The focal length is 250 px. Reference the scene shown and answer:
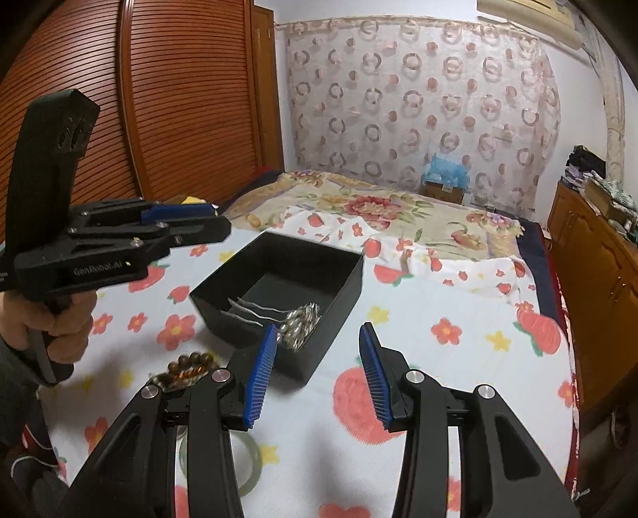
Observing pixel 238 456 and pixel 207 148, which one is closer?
pixel 238 456

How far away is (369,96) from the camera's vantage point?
1579 mm

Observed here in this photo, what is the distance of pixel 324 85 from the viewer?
1663 millimetres

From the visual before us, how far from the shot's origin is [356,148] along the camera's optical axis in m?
1.908

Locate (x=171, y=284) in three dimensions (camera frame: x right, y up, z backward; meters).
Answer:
(-0.217, -0.023, -0.318)

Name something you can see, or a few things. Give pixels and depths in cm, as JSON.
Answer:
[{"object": "louvered door", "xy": [160, 100], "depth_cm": 63.8}]

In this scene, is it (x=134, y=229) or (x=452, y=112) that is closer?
(x=134, y=229)

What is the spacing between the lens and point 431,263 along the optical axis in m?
0.703

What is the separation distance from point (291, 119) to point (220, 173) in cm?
134.3

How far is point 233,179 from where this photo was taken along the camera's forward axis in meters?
1.157

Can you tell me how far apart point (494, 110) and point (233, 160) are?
183.0 centimetres

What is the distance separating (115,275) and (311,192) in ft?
4.013

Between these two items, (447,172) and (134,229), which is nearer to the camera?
(134,229)

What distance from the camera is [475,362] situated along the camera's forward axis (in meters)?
0.192

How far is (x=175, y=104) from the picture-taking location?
71.0 cm

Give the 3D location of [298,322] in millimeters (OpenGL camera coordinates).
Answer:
(-18, -51, -230)

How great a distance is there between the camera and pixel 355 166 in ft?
6.616

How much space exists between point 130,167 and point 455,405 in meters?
1.077
